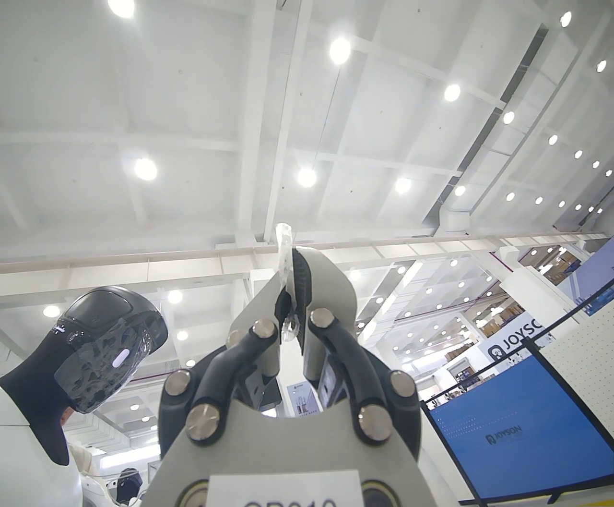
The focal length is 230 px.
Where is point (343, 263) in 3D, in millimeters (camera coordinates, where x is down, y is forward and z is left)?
(179, 4784, -917)

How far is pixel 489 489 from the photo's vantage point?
1710 millimetres

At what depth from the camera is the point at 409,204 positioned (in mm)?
5730

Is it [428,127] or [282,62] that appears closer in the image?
[282,62]

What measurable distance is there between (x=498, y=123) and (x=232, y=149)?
18.891 feet

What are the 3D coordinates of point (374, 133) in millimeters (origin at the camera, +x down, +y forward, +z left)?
(-2370, 4345, -1465)

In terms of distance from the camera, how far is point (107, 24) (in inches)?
102.94

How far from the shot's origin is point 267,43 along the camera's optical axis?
9.841 ft

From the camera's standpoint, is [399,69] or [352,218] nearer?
[399,69]

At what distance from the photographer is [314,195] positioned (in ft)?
16.046

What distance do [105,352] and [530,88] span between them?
23.777ft

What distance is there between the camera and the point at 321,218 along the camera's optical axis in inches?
208.26

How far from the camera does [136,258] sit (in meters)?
3.841

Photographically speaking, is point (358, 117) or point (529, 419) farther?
point (358, 117)

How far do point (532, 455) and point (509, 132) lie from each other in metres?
6.067

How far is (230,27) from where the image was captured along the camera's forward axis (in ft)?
9.712

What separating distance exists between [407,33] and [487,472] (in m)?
5.602
